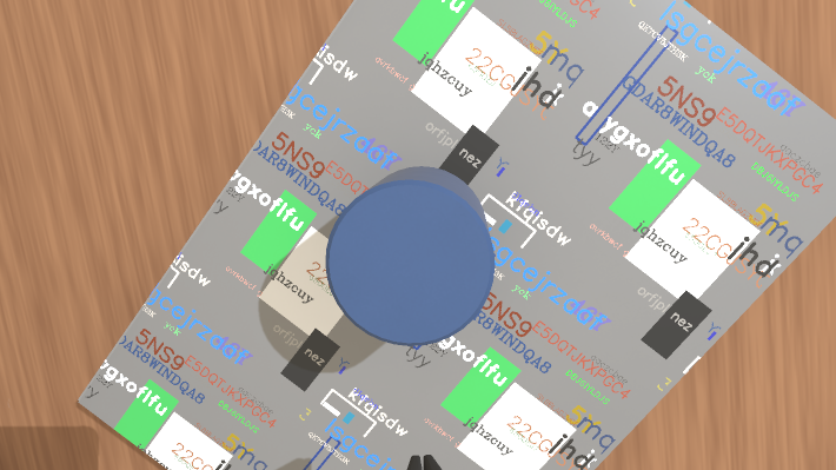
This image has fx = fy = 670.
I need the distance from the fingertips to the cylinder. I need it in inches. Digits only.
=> 2.1
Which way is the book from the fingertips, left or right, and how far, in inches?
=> right 2.3
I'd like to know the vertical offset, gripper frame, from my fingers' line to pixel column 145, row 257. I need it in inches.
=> up 1.5
